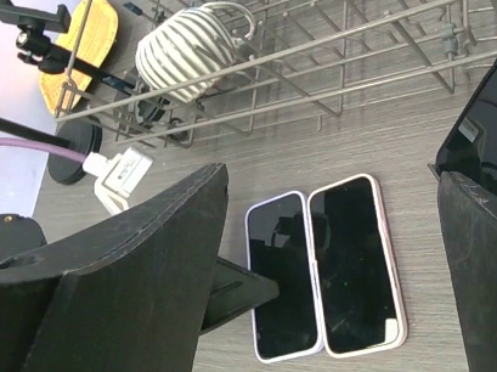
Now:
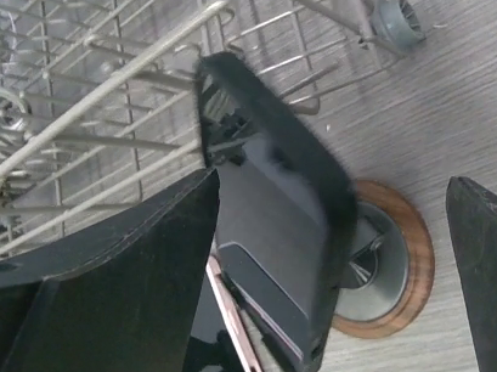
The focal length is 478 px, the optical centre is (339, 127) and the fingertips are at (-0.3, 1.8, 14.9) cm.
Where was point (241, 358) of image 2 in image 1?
[382, 240]
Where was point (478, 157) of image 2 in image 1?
out of view
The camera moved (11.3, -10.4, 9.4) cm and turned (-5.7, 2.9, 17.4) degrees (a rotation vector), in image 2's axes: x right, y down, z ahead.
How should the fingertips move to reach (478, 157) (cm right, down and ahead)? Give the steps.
In image 1: out of view, so can't triangulate
Depth ≈ 25.9 cm
Right of the camera = (x - centre x) · depth / focal length = (478 - 339) · 25.9 / 478 = 7.5 cm
Down from the camera = (y - centre y) · depth / focal length = (157 - 127) · 25.9 / 478 = 1.6 cm
From the fingertips = (right, down, depth) - fingertips = (7.5, 1.6, 25.9) - (-0.3, 1.8, 14.9) = (7.8, -0.2, 11.0) cm
Would closing now pinch that exact spot? no
